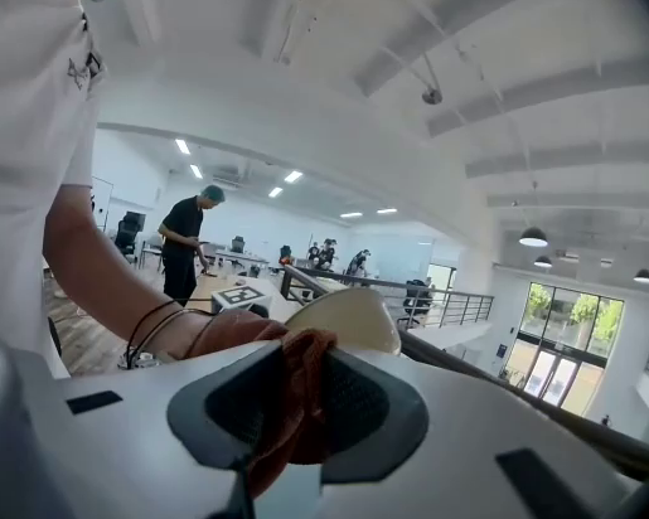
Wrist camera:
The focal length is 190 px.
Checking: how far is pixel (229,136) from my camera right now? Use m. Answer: Around 1.637 m.
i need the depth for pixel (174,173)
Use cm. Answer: 421.7 cm from the camera.
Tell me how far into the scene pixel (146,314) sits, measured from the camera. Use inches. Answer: Depth: 6.7 in.
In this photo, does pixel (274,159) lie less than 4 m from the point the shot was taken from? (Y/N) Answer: Y.
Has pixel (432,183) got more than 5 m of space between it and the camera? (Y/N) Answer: N.
